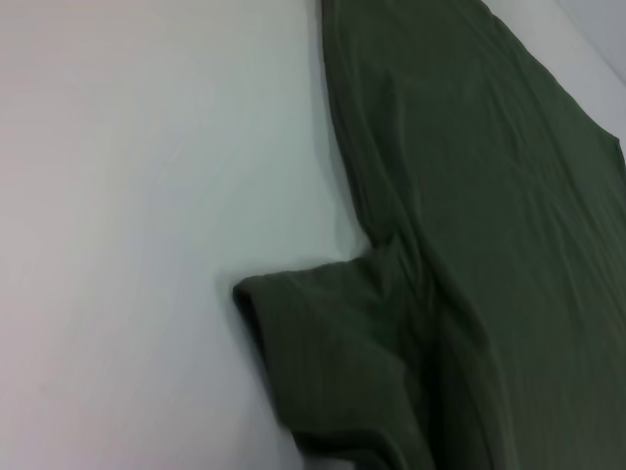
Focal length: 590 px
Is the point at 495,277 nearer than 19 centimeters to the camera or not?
no
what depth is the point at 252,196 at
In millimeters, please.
about 239 millimeters
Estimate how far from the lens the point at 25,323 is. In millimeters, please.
about 155 millimeters
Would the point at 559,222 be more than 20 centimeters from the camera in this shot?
yes
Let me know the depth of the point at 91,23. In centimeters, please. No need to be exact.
about 22 centimeters
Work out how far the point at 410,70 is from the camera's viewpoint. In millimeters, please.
about 406 millimeters
